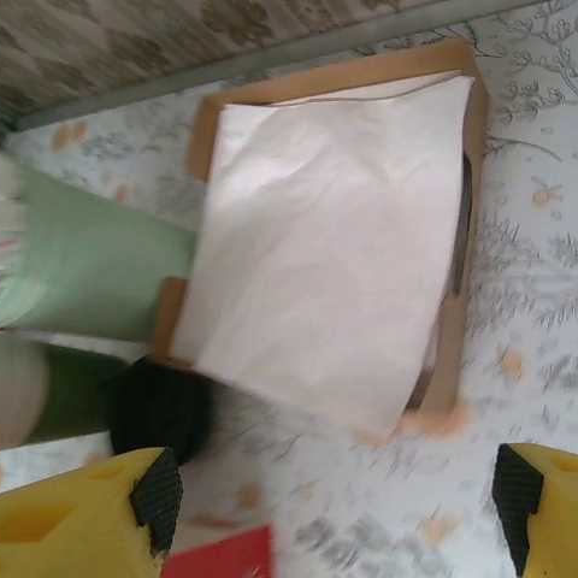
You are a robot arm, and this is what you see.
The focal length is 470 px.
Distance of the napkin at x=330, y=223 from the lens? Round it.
Maybe 0.29 m.
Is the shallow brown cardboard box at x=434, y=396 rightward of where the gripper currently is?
Yes
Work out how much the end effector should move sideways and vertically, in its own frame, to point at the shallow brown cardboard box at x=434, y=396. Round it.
It's 0.05 m to the right and 0.08 m down.
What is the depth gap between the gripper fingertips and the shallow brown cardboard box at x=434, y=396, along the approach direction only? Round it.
0.13 m from the fingertips.
